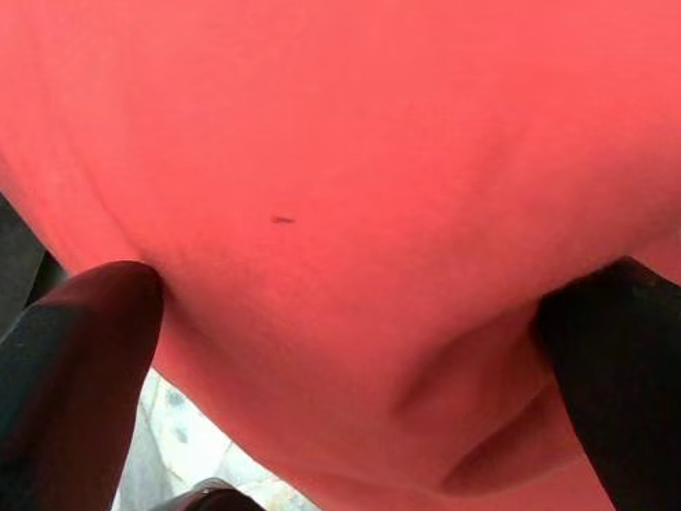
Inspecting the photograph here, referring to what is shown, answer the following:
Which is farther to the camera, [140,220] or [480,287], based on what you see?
[140,220]

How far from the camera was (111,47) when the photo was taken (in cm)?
8.2

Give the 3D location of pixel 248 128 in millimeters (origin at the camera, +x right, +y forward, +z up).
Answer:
(-12, 70, 16)

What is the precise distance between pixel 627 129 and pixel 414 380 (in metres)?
0.04

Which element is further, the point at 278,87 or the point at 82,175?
the point at 82,175

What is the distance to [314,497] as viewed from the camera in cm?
13.2

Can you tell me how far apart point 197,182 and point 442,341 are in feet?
0.13

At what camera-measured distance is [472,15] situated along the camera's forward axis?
5.9 centimetres

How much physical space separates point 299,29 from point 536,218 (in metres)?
0.04

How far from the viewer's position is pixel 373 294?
6.8 centimetres

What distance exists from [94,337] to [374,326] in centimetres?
3.5

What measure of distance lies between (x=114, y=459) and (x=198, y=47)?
0.180 ft

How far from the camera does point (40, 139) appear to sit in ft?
0.36

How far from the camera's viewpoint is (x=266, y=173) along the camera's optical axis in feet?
0.23

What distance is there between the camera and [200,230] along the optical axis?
0.08 meters

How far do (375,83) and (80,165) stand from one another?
63mm

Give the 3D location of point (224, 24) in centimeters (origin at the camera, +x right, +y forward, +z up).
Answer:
(-1.5, 6.9, 2.9)

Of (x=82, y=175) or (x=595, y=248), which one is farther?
(x=82, y=175)

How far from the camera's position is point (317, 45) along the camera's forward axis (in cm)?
6.4

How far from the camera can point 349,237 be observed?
0.217 feet

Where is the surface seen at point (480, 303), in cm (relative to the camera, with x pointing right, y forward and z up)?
(1.7, 6.7, -0.6)
